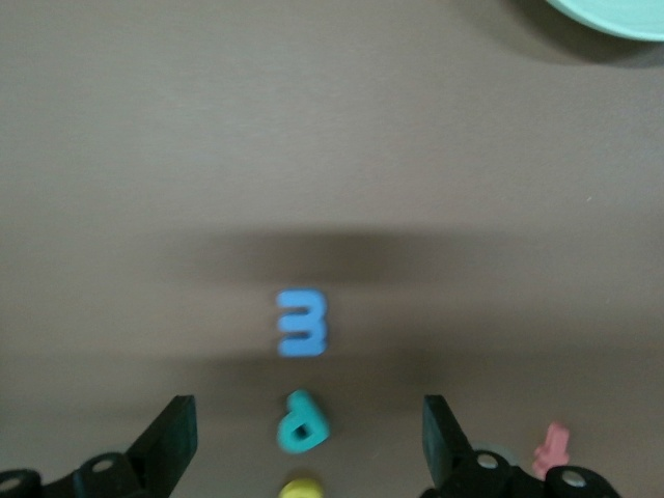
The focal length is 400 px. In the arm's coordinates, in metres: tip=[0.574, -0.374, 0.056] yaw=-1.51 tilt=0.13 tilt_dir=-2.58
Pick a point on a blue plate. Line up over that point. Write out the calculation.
Blue plate: pixel (637, 20)
Where the gripper would land: (309, 344)
Error right in the picture ≈ 0.165 m
Error up in the picture ≈ 0.162 m
Picture right, in the arm's axes = (cos(yaw), sin(yaw)) = (cos(-1.51), sin(-1.51)) = (0.061, -0.998)
Picture up, in the arm's axes = (-sin(yaw), cos(yaw)) = (0.998, 0.061)
Move = error right · picture right + error up · picture up = 0.165 · (0.061, -0.998) + 0.162 · (0.998, 0.061) = (0.172, -0.155) m
Goal = tip + move = (0.574, -0.374) + (0.172, -0.155) = (0.746, -0.529) m
Distance to move = √(0.172² + (-0.155)²) = 0.232 m
Lined up to begin with (within 0.02 m)? 0.232 ≥ 0.02, so no
